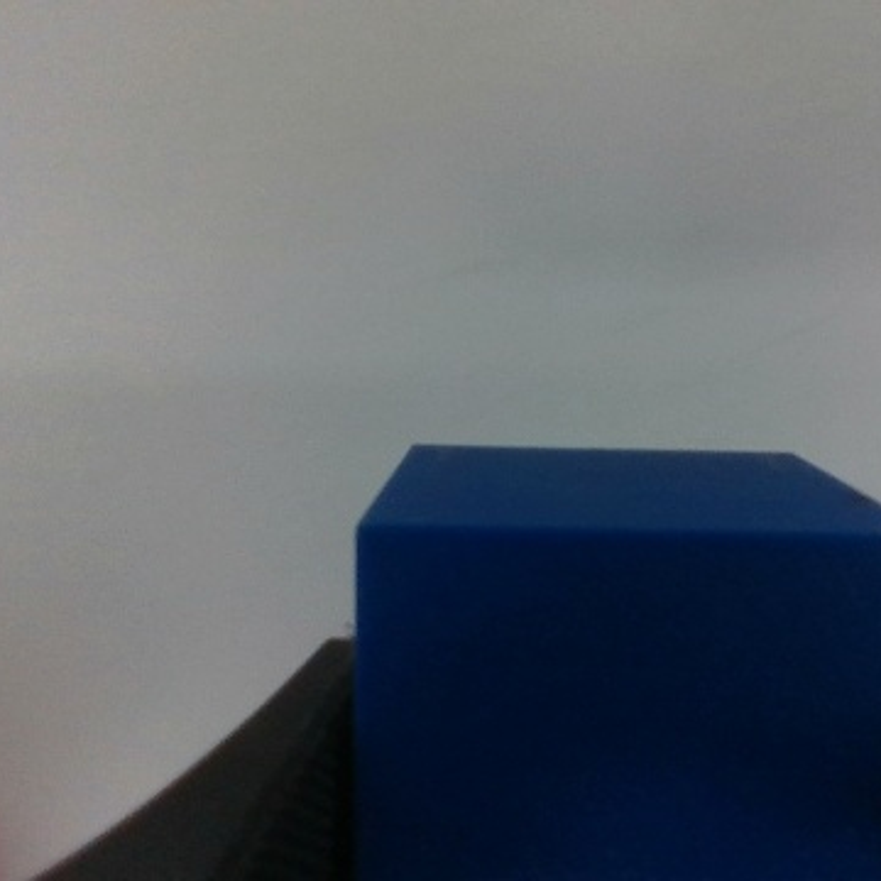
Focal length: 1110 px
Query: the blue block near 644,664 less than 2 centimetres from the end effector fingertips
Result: yes
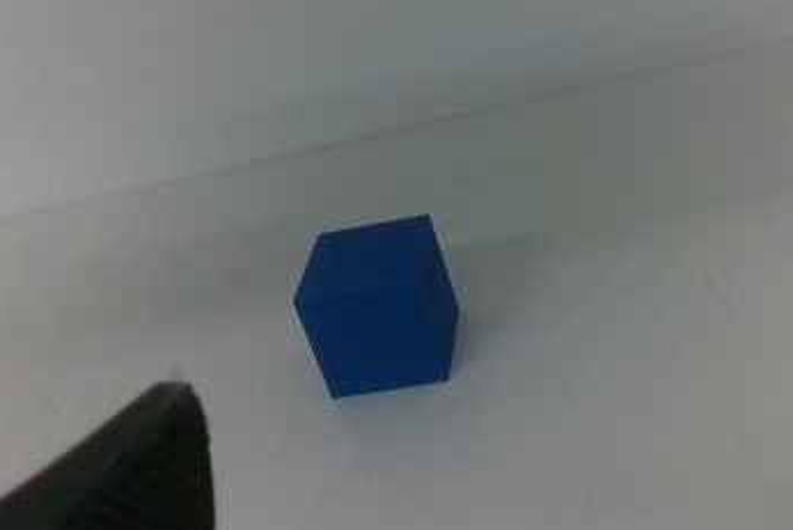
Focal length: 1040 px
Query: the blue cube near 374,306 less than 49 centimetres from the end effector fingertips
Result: yes
